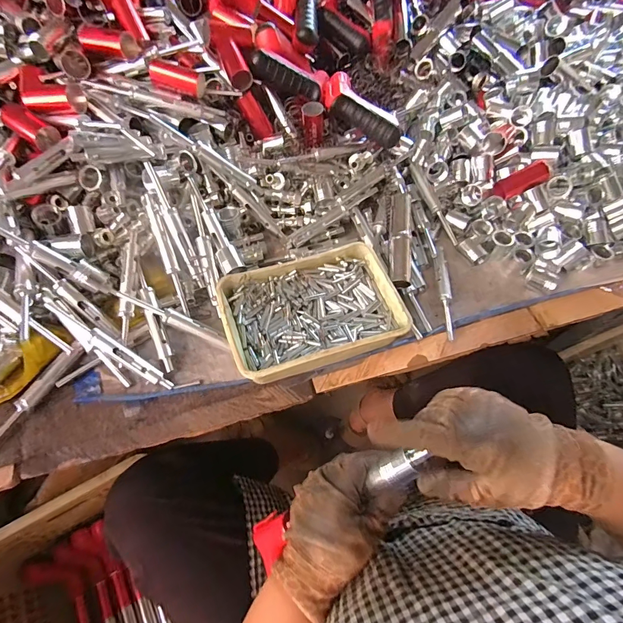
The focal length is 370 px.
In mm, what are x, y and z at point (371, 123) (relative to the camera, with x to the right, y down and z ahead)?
(85, -264, 516)

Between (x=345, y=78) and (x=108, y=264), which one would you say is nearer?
(x=108, y=264)

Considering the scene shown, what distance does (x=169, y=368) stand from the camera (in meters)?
0.41

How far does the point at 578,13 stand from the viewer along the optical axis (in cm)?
80.0

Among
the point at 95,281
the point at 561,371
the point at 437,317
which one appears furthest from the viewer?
the point at 561,371

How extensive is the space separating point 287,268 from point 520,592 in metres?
0.36

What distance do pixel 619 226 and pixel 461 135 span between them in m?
0.25

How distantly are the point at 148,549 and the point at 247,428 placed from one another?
0.45m

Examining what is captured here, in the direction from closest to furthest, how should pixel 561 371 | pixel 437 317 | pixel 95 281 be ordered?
1. pixel 95 281
2. pixel 437 317
3. pixel 561 371

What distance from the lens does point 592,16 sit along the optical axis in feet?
2.55

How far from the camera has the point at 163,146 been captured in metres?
0.45

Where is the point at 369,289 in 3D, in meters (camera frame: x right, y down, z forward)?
(0.073, -0.028, 0.465)

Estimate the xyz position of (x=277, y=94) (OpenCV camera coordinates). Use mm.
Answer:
(-48, -310, 525)

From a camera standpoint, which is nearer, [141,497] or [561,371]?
[141,497]

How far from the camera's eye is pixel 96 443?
376mm

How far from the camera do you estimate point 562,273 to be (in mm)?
500

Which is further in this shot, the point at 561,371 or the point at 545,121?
the point at 561,371

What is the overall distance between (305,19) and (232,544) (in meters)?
0.77

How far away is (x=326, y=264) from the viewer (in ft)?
1.56

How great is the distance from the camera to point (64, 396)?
1.300 ft

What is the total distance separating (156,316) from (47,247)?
136mm

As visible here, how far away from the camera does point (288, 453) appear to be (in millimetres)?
860

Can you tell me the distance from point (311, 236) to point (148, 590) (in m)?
0.48
